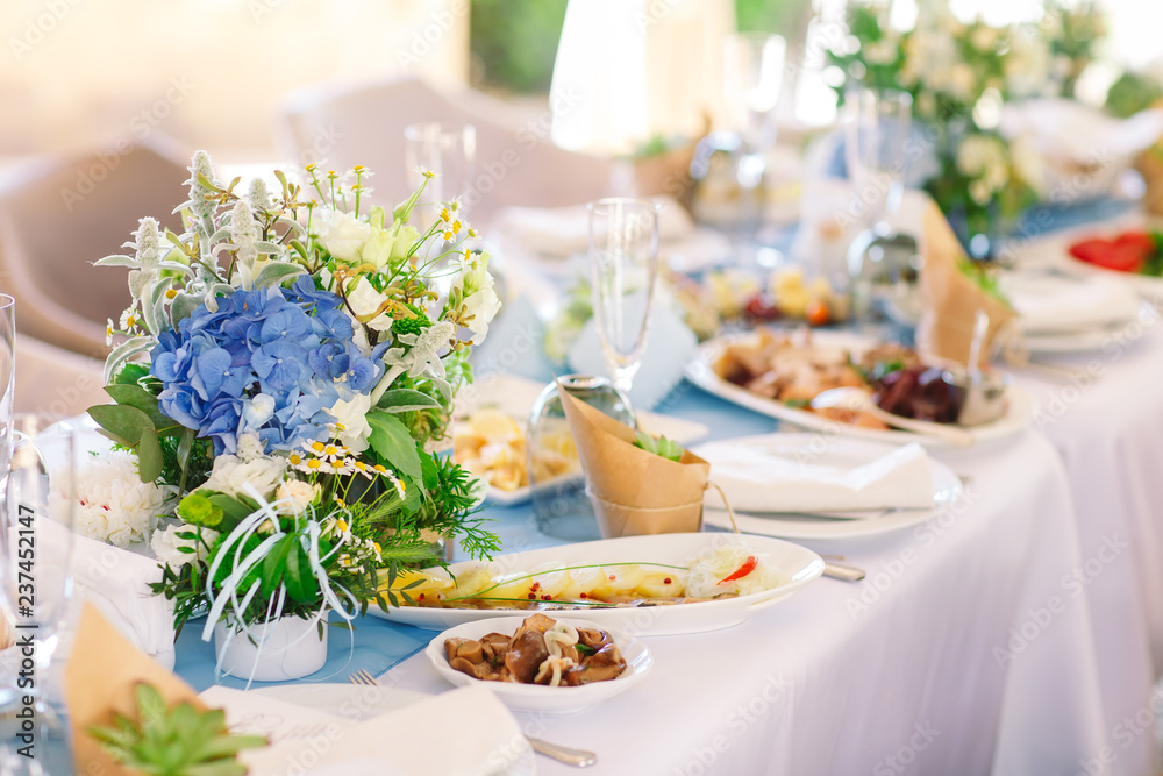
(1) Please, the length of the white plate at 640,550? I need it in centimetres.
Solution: 32.3 centimetres
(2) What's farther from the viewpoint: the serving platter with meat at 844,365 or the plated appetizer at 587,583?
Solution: The serving platter with meat
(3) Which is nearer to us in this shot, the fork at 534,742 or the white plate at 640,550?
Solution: The fork
